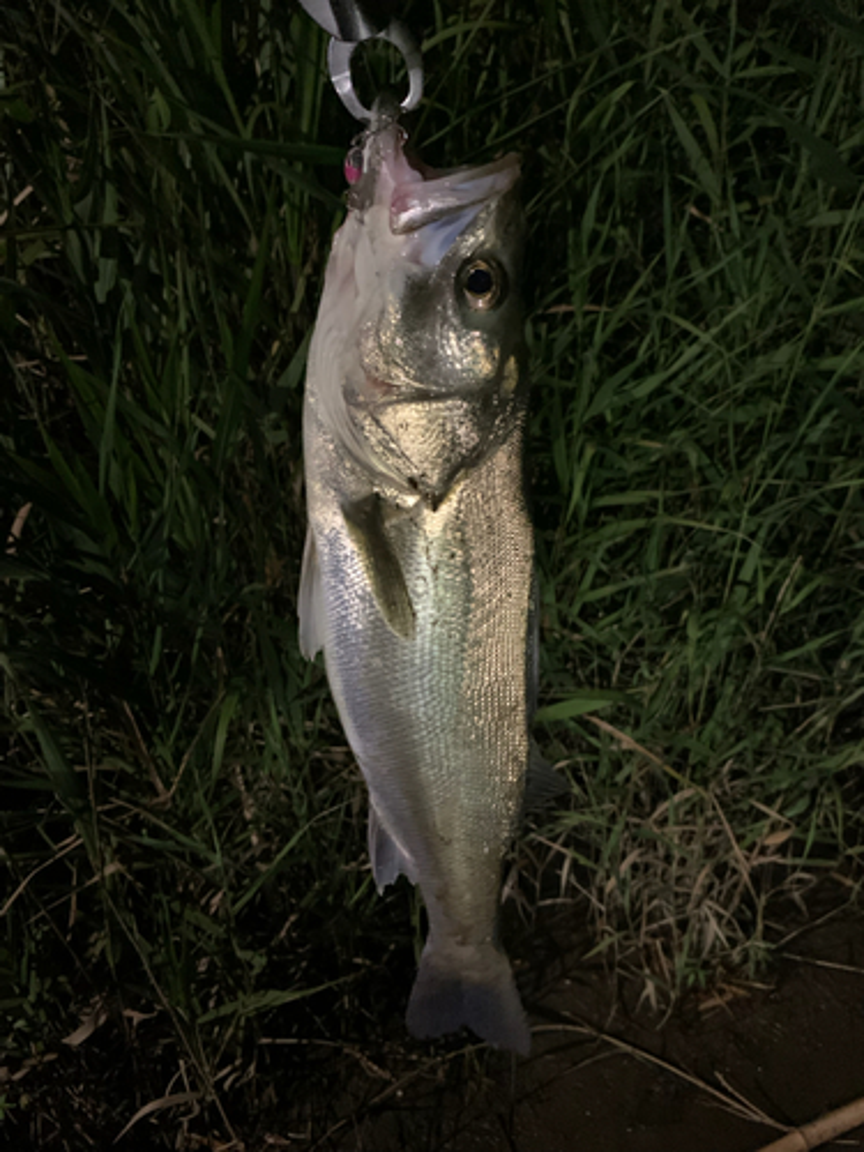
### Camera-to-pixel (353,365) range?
About 47.4 cm

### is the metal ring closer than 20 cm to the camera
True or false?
False

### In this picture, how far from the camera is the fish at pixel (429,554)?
About 50.0 cm

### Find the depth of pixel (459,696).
About 51.5 cm

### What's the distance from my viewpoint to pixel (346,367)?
About 47.5 cm

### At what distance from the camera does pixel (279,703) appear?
About 64.2 cm

